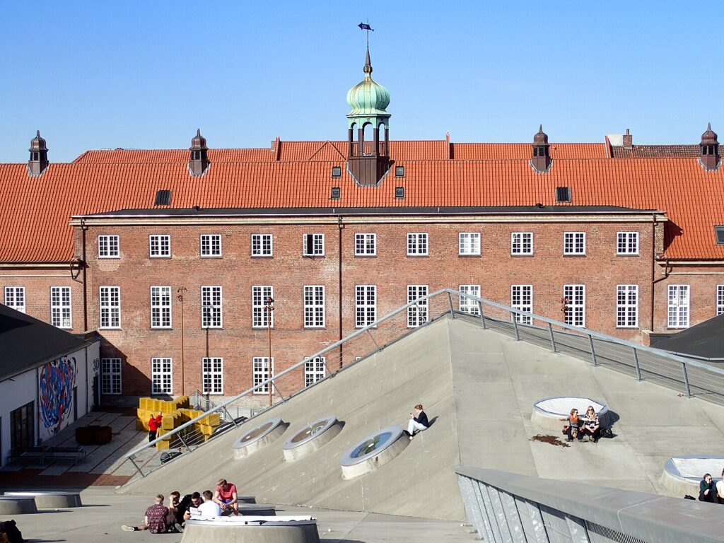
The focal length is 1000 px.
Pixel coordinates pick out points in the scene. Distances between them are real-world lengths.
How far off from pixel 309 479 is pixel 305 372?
28303mm

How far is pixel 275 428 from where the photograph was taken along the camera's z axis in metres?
34.2

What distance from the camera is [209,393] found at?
57.7 meters

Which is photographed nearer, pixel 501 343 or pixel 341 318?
pixel 501 343

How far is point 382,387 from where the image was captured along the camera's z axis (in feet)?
110

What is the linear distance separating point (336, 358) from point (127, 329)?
484 inches

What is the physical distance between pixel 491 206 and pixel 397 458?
1300 inches

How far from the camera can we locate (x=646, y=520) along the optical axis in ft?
23.7

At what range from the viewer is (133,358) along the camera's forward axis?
57781 mm

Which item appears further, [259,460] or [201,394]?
[201,394]

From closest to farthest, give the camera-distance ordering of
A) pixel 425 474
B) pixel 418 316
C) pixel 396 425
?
1. pixel 425 474
2. pixel 396 425
3. pixel 418 316

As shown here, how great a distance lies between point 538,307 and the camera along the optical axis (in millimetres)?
56906

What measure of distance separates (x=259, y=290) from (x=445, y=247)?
430 inches

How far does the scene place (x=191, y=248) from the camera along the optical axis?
189ft

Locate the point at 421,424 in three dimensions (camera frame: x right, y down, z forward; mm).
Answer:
(1616, 4190, 27422)

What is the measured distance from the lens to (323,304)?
2260 inches

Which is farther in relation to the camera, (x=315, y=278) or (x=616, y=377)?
(x=315, y=278)

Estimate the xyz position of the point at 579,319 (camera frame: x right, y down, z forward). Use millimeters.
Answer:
(12317, 2704, 56750)

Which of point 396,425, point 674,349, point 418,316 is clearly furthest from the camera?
point 418,316

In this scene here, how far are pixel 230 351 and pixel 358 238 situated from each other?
9792 mm

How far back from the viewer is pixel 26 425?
150 feet

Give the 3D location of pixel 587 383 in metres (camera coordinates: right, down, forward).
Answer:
(6.60, 3.29, 29.38)

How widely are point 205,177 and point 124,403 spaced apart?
14.5m
